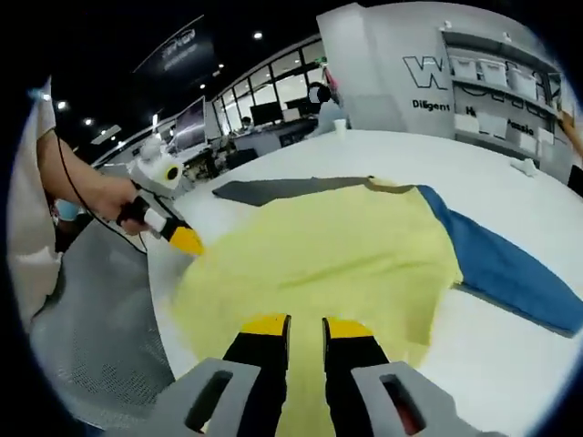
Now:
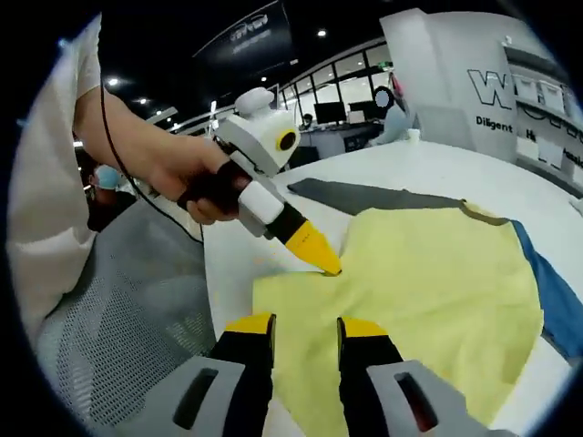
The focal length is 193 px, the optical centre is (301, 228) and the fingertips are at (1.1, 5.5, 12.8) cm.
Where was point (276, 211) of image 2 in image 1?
[162, 224]
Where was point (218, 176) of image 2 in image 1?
[134, 204]
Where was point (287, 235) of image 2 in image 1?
[169, 237]
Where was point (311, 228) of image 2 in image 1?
[185, 230]
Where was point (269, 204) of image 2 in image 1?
[157, 220]
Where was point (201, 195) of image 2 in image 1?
[128, 216]
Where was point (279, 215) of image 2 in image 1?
[164, 225]
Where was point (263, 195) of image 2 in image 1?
[154, 215]
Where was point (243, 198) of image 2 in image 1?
[145, 218]
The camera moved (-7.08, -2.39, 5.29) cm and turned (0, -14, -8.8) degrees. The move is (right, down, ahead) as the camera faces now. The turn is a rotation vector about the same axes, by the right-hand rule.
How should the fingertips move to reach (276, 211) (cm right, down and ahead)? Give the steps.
In image 1: (162, 224)
Lens distortion: too large to triangulate
Depth by eye ≈ 14.6 cm
Right of the camera = (x − centre x) × depth / focal length = (276 − 301) × 14.6 / 193 = -1.9 cm
Down from the camera = (y − centre y) × depth / focal length = (211 − 228) × 14.6 / 193 = -1.3 cm
Offset = (right, down, depth) − fingertips = (-1.9, -1.3, 14.6) − (1.1, 5.5, 12.8) = (-3.0, -6.8, 1.8) cm
Between the fingers? no
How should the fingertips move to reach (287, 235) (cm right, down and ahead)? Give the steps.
In image 1: (169, 237)
Lens distortion: too large to triangulate
Depth by eye ≈ 15.2 cm
Right of the camera = (x − centre x) × depth / focal length = (287 − 301) × 15.2 / 193 = -1.1 cm
Down from the camera = (y − centre y) × depth / focal length = (235 − 228) × 15.2 / 193 = 0.6 cm
Offset = (right, down, depth) − fingertips = (-1.1, 0.6, 15.2) − (1.1, 5.5, 12.8) = (-2.2, -4.9, 2.4) cm
Between the fingers? no
